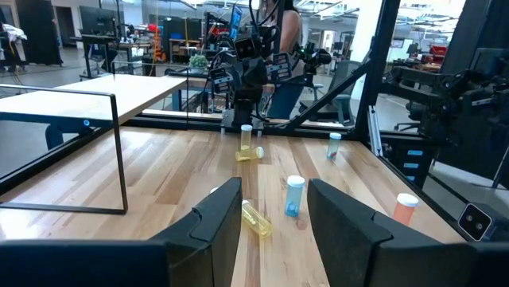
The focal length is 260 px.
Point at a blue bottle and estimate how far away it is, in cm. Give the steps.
Pixel: (294, 196)
Endpoints: (293, 217), (296, 175)
Size in pixels = √((296 − 293)² + (217 − 175)²) = 42 px
Real size ≈ 6.8 cm
Distance from the camera = focal length × real size ÷ size in pixels = 260 × 6.8 ÷ 42 = 42.1 cm
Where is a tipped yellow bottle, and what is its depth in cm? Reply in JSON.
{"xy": [256, 217], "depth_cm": 38.6}
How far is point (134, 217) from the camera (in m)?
0.371
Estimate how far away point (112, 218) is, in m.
0.365
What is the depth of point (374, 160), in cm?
63.7
